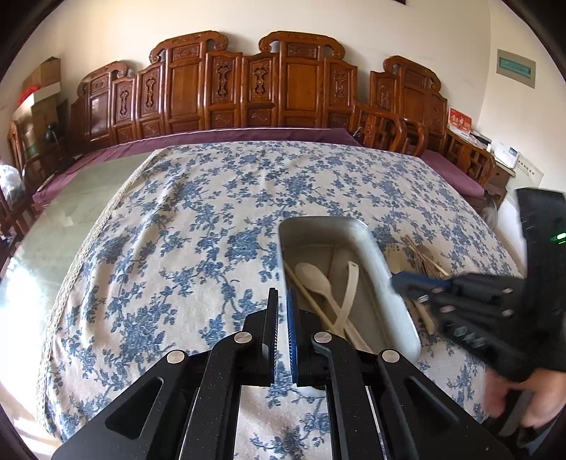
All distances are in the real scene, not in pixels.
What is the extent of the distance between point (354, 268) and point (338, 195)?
0.20m

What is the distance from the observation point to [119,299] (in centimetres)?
22.4

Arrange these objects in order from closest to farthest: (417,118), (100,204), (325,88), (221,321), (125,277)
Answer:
1. (221,321)
2. (125,277)
3. (100,204)
4. (325,88)
5. (417,118)

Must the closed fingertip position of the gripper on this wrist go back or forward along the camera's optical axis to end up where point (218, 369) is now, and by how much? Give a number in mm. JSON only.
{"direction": "back", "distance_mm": 70}

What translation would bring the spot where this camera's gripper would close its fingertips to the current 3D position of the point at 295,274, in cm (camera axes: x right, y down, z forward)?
(1.7, 0.8, 14.1)

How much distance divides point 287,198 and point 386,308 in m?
0.26

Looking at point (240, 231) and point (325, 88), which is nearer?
point (240, 231)

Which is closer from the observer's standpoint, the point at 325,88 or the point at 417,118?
the point at 325,88

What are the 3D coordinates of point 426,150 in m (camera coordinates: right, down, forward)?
(0.989, -0.622, 1.166)

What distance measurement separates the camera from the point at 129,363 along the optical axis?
167mm

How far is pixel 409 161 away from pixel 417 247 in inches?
19.27

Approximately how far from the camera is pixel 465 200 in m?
0.50

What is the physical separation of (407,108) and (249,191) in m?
1.41

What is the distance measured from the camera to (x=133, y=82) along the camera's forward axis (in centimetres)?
86.7

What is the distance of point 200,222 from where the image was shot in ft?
1.13

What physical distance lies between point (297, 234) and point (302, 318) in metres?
0.21

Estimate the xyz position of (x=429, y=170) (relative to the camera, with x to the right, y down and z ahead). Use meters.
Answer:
(0.530, -0.254, 0.625)

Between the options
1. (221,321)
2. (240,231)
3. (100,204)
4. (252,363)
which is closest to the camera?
(252,363)

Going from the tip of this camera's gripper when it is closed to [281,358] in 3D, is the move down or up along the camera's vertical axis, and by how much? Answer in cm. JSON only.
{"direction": "down", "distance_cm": 8.6}

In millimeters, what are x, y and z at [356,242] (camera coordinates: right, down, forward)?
(105, 3, 299)

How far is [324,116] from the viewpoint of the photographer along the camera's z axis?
1143 millimetres

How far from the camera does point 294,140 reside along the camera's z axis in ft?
3.21

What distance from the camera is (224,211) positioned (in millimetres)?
367

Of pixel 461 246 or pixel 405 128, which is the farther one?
pixel 405 128

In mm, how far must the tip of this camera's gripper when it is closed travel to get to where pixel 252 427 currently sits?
141

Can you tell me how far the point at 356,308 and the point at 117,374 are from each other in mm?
296

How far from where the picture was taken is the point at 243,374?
0.214 feet
